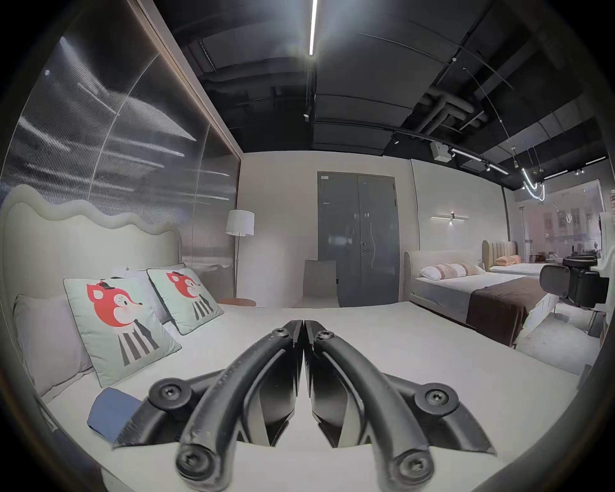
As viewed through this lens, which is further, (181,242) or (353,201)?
(353,201)

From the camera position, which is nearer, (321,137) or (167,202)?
(167,202)

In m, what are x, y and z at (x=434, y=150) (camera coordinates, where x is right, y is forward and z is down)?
(2.764, 3.009, -2.086)

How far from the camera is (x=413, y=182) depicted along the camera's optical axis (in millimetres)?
3031

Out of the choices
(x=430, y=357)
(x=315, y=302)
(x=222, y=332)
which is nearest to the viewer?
(x=430, y=357)

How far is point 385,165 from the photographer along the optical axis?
303.0 centimetres

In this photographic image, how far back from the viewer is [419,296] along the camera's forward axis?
7.991 ft

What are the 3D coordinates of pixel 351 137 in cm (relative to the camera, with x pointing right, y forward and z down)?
(70.7, 259.1, -177.1)

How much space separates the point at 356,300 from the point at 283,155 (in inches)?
110.62

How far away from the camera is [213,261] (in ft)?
7.007

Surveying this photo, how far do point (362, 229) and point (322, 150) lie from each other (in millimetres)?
1591

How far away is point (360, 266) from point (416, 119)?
3.233 m

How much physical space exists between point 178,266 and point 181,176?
0.871 meters

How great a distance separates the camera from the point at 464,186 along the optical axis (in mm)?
3043

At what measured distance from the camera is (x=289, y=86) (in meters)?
2.340

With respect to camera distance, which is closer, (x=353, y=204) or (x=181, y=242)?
(x=181, y=242)

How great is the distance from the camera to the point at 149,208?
1.011 m

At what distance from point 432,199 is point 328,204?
2.127 metres

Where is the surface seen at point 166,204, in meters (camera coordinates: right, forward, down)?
(-1.205, 1.219, -0.355)

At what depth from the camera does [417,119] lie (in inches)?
105.48

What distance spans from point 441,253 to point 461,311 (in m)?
1.576

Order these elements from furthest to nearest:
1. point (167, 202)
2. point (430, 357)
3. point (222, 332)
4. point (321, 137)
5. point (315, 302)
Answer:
point (321, 137) > point (315, 302) > point (167, 202) > point (222, 332) > point (430, 357)

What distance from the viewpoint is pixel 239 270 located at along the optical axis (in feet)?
9.115
